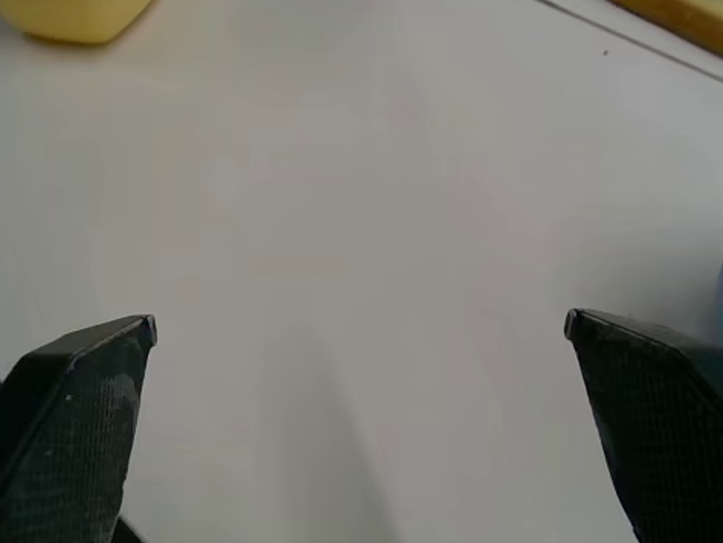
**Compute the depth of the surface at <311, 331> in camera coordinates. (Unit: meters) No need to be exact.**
0.20 m

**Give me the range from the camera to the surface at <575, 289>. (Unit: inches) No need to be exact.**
9 in

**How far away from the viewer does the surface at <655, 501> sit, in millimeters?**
76 mm

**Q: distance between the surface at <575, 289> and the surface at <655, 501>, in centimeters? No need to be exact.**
16 cm

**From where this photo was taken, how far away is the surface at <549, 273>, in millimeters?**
232 mm

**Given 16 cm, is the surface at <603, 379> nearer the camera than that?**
Yep

